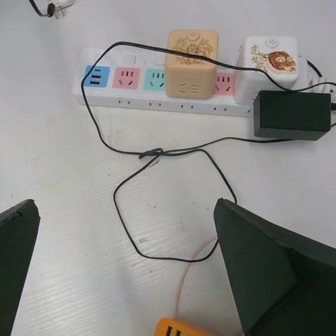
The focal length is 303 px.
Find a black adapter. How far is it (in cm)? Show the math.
Position in the image: (293, 114)
Endpoints: (291, 139), (293, 91)
Span in pixels = sqrt((293 - 291)^2 + (139 - 91)^2) = 48 px
True span: about 5.2 cm
Distance from the camera = focal length * true span / span in pixels = 303 * 5.2 / 48 = 32.8 cm
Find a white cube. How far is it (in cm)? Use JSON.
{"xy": [270, 55], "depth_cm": 31.9}
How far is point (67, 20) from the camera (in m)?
0.494
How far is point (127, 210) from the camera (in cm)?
37.2
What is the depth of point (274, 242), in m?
0.091
